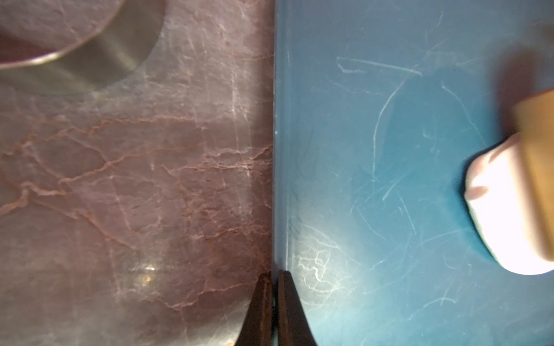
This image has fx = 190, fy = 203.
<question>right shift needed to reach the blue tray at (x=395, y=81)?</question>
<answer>yes</answer>
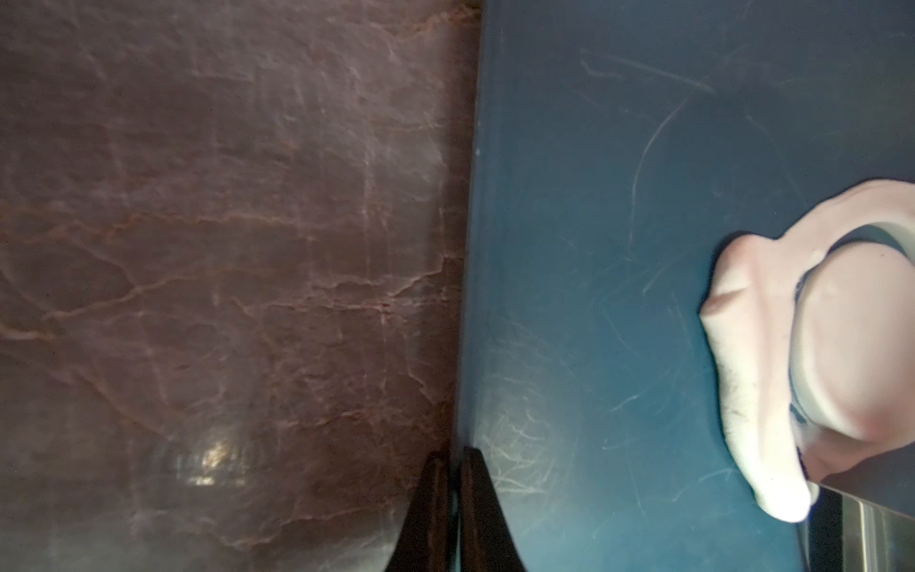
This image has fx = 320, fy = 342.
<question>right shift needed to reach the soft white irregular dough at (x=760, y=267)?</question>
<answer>yes</answer>
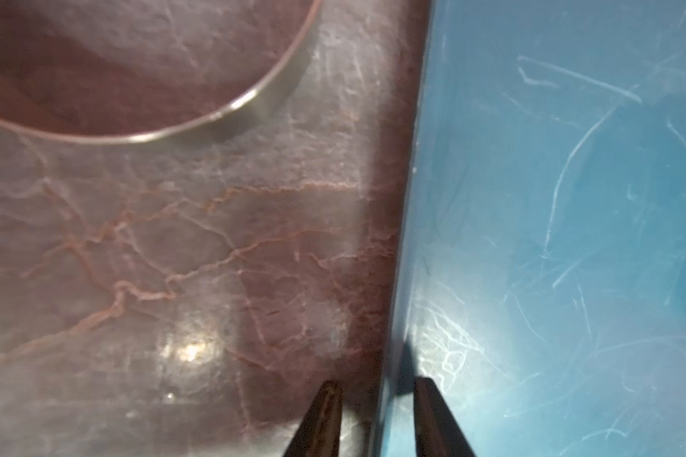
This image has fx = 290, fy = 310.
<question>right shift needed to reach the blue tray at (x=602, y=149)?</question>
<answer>yes</answer>
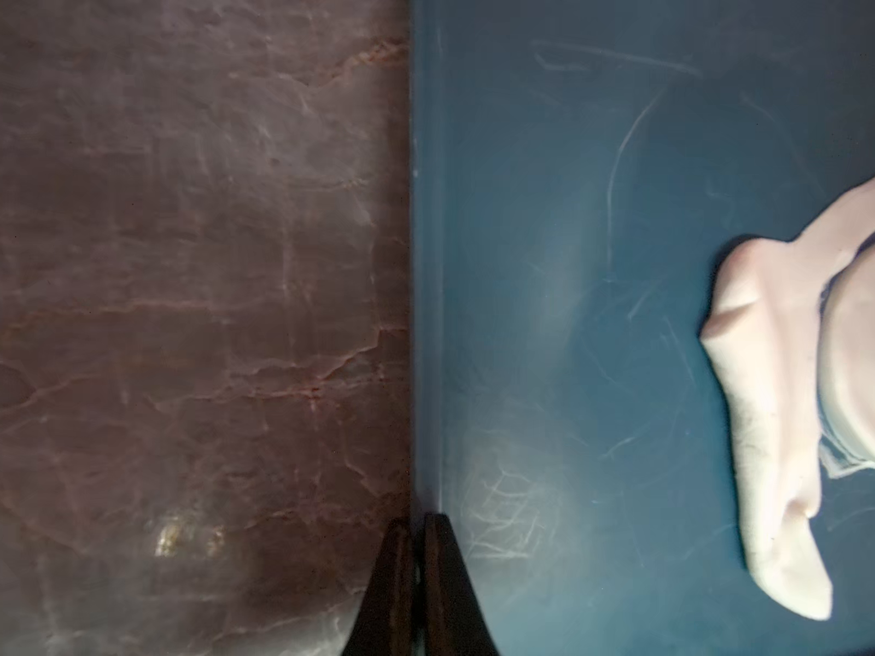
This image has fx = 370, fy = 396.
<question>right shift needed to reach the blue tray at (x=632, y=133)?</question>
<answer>yes</answer>
